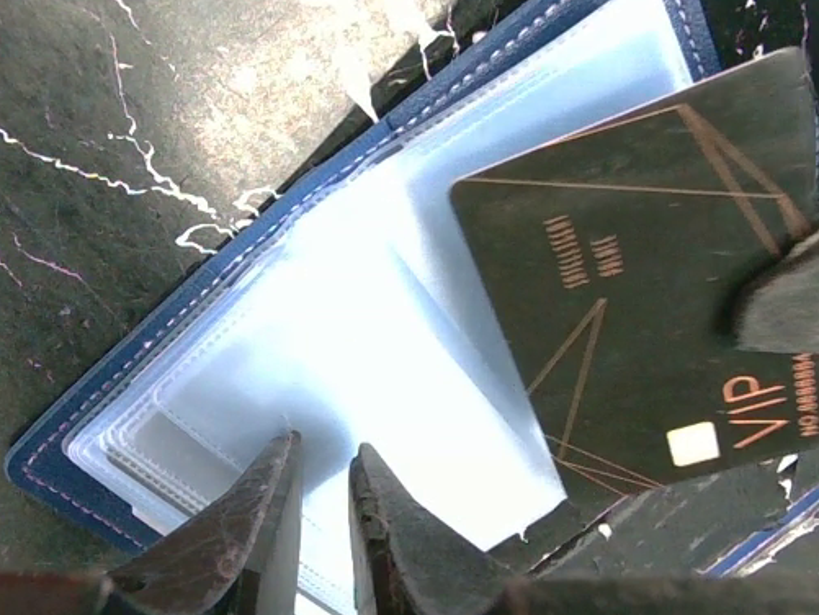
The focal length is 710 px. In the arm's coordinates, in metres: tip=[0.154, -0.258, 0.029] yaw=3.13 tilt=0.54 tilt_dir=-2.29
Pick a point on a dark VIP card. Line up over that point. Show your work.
Dark VIP card: at (631, 219)
Where the gripper would land: (315, 440)
Error right in the picture: about 0.044 m
Error up in the picture: about 0.053 m
Picture right, in the arm's axes = (cos(yaw), sin(yaw)) = (cos(3.13), sin(3.13)) = (-1.000, 0.012)
Picture up, in the arm's axes = (-sin(yaw), cos(yaw)) = (-0.012, -1.000)
Move = error right * picture right + error up * picture up = 0.044 * (-1.000, 0.012) + 0.053 * (-0.012, -1.000) = (-0.045, -0.052) m
Goal = tip + move = (0.154, -0.258) + (-0.045, -0.052) = (0.109, -0.310) m
Length of the move = sqrt((-0.045)^2 + (-0.052)^2) = 0.069 m
Lined up before the move (within 0.02 m)? 0.069 >= 0.02, so no
